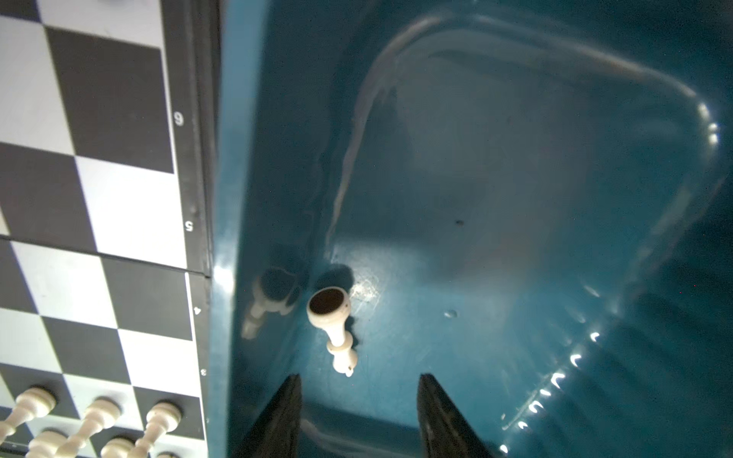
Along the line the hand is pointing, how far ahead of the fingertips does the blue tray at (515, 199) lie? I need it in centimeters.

About 3.8 centimeters along the axis.

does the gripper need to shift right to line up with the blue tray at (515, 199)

Yes.

